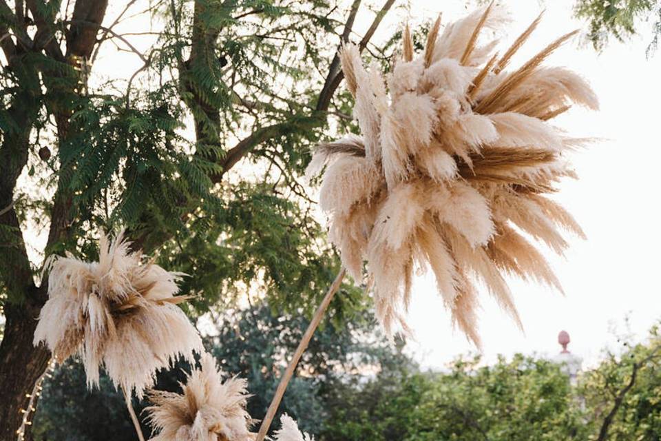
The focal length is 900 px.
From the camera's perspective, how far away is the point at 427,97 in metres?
2.29

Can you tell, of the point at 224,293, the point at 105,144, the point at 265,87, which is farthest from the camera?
the point at 224,293

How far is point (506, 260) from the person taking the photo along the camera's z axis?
2.43 m

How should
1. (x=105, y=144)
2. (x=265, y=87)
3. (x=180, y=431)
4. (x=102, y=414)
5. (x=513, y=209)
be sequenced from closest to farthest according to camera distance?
(x=513, y=209) < (x=180, y=431) < (x=105, y=144) < (x=265, y=87) < (x=102, y=414)

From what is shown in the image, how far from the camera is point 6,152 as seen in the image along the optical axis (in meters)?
5.01

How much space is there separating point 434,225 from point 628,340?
7760mm

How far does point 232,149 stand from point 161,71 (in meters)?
1.97

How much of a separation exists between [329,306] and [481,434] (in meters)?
4.09

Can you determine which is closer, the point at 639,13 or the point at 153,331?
the point at 153,331

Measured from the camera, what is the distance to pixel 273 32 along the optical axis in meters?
6.08

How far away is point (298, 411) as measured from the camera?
1127cm

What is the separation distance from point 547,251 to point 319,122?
3.54 m

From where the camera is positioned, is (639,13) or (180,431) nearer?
(180,431)

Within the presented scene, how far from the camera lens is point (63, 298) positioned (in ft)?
10.6

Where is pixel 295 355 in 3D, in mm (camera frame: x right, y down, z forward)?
(-86, 335, 2227)

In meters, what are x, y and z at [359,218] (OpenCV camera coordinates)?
(0.08, -0.01, 2.45)

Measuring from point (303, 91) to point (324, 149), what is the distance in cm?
467

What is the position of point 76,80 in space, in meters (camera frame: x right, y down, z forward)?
(-1.44, -0.79, 5.09)

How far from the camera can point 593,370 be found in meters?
9.46

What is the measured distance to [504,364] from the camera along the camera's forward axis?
10812mm

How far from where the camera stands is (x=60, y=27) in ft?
17.3

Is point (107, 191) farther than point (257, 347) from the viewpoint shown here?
No

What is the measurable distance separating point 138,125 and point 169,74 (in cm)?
79
